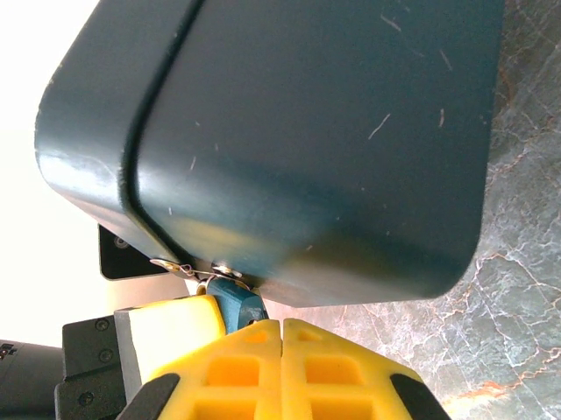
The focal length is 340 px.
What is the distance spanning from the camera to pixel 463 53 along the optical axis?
0.063 m

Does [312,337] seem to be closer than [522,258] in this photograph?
Yes

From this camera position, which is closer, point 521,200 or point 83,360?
point 521,200

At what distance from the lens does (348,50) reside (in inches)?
2.47

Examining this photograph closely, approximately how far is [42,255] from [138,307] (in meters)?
0.713

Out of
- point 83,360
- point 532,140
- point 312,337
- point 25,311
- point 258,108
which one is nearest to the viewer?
point 258,108

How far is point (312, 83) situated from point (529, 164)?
0.305 feet

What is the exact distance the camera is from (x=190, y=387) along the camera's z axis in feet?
0.197

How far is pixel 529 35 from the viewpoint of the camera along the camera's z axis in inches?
4.29

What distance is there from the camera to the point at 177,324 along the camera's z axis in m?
0.119

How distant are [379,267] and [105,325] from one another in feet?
0.505

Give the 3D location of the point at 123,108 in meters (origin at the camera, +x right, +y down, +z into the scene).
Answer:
(-0.027, -0.016, 0.057)

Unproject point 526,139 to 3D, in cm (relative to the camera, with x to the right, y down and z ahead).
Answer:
(8.1, -2.3, 11.3)

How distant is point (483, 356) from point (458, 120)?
0.396 feet

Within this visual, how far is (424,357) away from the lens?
6.91 inches

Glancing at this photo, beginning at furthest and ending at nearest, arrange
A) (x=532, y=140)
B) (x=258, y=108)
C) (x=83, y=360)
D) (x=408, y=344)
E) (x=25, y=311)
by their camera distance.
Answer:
(x=25, y=311)
(x=408, y=344)
(x=83, y=360)
(x=532, y=140)
(x=258, y=108)

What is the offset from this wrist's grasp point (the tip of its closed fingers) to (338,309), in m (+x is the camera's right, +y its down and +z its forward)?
(0.045, 0.049, 0.187)

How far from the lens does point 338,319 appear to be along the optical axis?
0.282 m

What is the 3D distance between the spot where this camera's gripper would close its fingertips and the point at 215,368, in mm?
27

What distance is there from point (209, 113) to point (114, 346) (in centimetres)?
14.9

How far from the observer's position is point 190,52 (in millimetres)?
62

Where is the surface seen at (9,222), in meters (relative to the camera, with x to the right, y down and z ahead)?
(-0.568, 0.032, 0.701)

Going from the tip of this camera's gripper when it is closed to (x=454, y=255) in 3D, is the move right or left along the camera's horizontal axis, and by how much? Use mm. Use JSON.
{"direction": "right", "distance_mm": 28}

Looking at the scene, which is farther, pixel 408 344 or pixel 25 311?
pixel 25 311

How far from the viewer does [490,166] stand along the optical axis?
0.417 feet

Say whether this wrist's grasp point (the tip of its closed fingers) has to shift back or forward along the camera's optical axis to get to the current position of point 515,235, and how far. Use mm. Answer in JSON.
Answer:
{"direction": "forward", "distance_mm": 26}
